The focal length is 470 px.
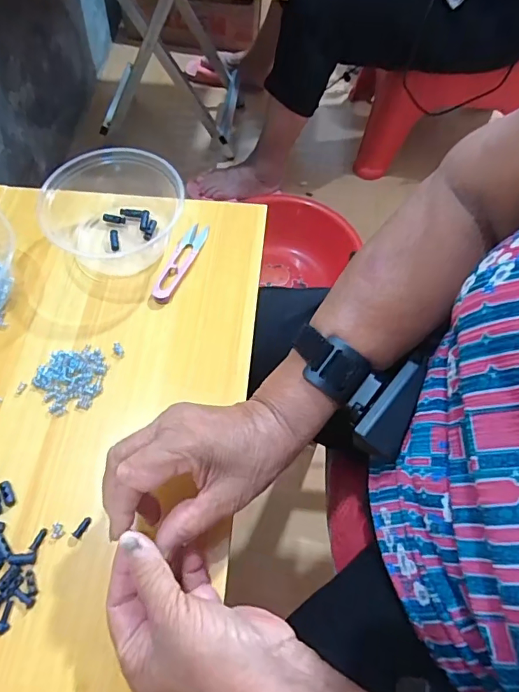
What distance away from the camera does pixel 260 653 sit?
24.9cm

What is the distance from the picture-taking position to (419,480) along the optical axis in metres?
0.30

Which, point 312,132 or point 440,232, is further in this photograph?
point 312,132

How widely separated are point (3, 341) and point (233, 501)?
0.889ft

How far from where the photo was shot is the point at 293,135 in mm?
1052

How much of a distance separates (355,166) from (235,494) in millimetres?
1123

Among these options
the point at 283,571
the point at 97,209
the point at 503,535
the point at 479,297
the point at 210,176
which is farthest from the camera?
the point at 210,176

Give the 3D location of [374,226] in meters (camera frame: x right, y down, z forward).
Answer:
(0.284, -0.301, 1.184)

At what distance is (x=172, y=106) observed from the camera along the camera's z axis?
4.525 feet

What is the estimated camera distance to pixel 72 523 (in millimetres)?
349

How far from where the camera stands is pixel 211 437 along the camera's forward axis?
0.29 m

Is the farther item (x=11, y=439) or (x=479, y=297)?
(x=11, y=439)

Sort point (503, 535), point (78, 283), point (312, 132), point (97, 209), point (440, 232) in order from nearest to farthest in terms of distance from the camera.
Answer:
1. point (503, 535)
2. point (440, 232)
3. point (78, 283)
4. point (97, 209)
5. point (312, 132)

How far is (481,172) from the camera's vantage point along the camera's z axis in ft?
0.93

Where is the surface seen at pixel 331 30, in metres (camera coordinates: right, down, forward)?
(0.135, -0.603, 0.891)

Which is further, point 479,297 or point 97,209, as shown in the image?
point 97,209

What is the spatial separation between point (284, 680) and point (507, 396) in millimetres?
182

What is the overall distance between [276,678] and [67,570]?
0.573 ft

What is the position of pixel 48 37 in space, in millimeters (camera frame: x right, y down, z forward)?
(-500, -727, 1053)

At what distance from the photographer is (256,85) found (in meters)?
1.35

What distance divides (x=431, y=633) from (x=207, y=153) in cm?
121.2

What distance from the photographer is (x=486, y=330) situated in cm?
23.6

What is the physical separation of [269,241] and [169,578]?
90.5cm
